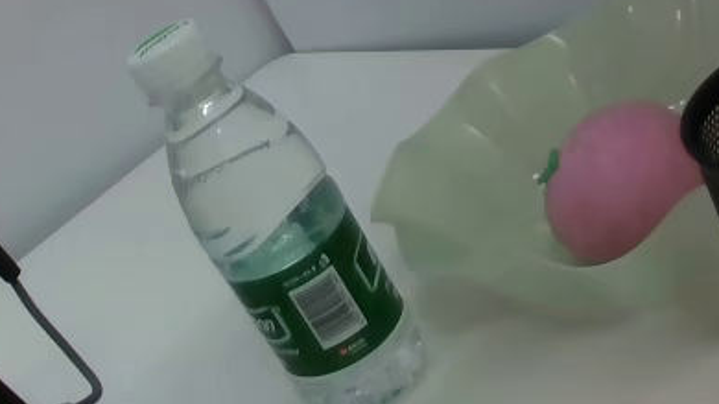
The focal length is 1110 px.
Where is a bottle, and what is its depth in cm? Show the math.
Position in the image: (273, 224)
Endpoints: (208, 255), (333, 183)
Apparent size = √((333 − 208)² + (255 − 183)²) = 144 px
Physical size ≈ 5.7 cm
Distance from the camera = focal length × physical size / apparent size = 1110 × 5.7 / 144 = 43.9 cm
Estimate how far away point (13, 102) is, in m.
0.877
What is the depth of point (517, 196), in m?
0.524
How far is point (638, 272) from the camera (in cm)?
39.1
